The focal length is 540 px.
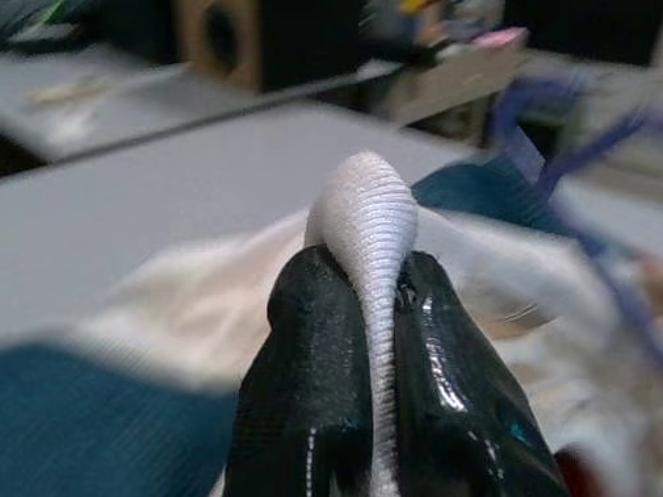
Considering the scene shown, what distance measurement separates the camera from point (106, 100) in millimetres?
837

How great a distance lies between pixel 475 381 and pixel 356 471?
1.7cm

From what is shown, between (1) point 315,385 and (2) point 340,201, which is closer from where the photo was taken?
(1) point 315,385

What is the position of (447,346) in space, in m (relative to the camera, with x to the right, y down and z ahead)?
(0.014, 0.012, 0.066)

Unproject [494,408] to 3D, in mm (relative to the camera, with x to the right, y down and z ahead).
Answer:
(18, 18, 61)

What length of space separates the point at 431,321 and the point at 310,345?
1.6cm

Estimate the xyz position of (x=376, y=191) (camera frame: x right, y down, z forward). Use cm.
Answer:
(0.7, -0.9, 8.4)

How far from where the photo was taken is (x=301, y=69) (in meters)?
0.89

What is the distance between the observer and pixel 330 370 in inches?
2.44

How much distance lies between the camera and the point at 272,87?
871 millimetres

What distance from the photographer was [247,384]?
6.5cm

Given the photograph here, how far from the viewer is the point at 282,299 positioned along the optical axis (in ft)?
0.24

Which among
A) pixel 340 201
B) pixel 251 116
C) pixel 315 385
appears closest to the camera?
pixel 315 385

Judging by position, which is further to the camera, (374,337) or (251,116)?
(251,116)

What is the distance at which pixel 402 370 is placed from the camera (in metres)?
0.07

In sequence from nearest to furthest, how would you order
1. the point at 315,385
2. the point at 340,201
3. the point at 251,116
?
the point at 315,385 < the point at 340,201 < the point at 251,116

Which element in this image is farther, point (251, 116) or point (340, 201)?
point (251, 116)

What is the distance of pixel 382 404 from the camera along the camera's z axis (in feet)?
0.23

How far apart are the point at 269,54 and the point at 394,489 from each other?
2.794ft

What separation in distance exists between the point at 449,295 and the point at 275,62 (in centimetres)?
84.3

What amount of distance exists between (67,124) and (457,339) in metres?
0.83

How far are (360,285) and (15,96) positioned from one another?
974 mm

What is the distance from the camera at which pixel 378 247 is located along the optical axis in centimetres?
7.7
